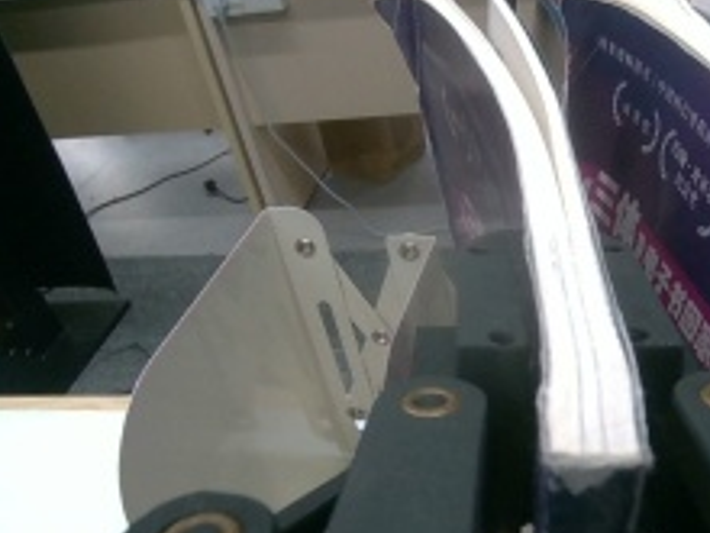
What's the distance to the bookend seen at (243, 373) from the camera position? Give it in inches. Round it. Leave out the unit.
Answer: 12
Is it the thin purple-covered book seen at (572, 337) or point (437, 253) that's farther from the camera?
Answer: point (437, 253)
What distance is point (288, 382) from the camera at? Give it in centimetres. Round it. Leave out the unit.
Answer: 34
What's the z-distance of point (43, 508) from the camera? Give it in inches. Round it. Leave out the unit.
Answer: 18
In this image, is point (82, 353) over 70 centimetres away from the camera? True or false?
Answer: true
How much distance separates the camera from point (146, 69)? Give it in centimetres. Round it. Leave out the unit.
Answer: 165
